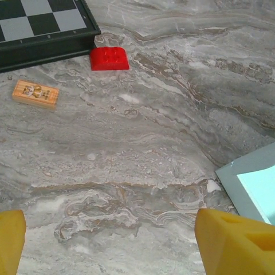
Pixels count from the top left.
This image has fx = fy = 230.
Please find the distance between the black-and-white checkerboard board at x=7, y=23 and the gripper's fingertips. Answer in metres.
It's 0.339 m.
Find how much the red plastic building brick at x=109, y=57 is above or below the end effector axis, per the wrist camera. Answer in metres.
Looks like 0.033 m up.
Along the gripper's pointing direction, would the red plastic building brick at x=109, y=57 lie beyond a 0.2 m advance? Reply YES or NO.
YES
